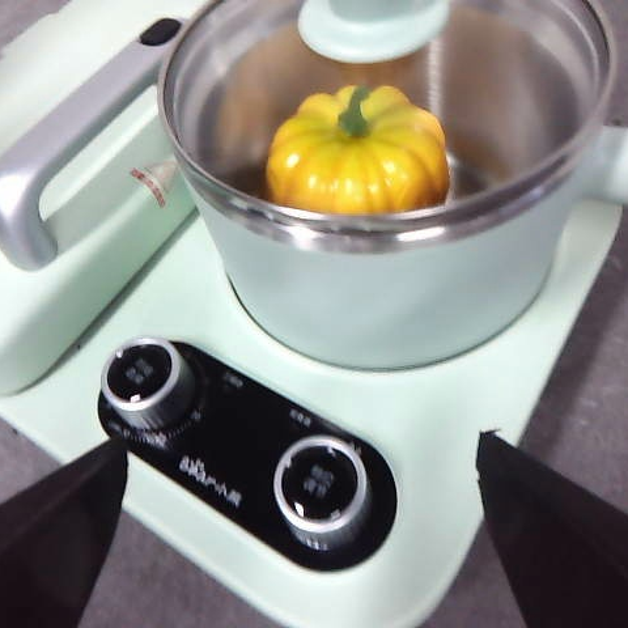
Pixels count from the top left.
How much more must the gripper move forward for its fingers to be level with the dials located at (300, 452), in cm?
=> 7.2
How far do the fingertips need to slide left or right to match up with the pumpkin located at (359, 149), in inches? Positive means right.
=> 0.9
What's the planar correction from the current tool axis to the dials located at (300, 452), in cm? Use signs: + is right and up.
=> (-0.1, -4.9)
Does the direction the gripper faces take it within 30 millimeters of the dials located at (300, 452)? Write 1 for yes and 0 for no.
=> 0
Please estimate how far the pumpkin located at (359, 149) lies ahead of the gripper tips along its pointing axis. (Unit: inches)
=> 5.5
